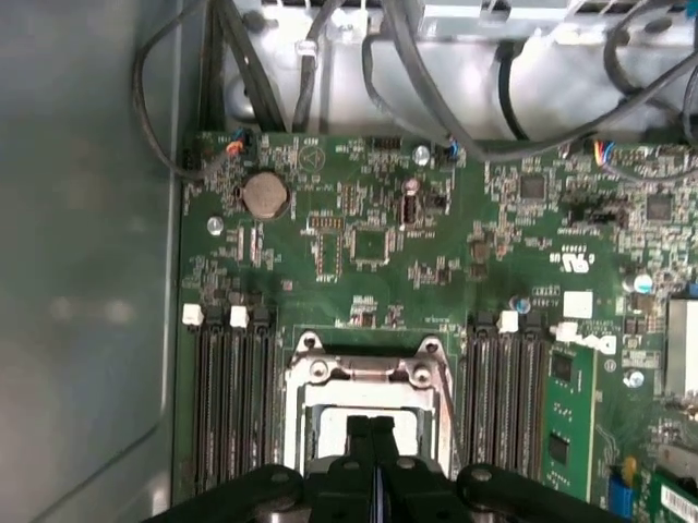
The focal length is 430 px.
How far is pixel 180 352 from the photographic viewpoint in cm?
20.0

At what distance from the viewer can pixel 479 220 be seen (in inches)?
7.84

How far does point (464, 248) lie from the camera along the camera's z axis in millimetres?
199

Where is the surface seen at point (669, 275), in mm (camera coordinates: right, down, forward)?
(148, 4, 196)

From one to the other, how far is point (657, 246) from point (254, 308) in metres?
0.185

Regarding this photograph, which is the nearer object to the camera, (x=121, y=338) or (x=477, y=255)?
(x=121, y=338)

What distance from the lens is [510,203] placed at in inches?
7.83

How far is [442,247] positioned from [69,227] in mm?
146

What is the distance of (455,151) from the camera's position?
180mm

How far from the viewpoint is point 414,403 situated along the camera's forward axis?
0.191 meters

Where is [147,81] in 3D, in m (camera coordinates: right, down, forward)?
(-0.079, -0.074, 0.171)

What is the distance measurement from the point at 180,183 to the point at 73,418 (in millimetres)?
109

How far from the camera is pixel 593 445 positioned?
0.197 metres

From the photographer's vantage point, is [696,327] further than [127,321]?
Yes

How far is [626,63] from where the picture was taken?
21.3 cm

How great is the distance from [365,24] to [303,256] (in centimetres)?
11.8

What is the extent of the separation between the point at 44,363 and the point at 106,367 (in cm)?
3.2

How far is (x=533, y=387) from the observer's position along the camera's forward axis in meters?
0.194

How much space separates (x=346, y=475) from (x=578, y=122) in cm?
19.8

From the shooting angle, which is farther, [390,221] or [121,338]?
[390,221]

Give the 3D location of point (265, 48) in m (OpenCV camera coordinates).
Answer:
(-0.041, -0.111, 0.220)
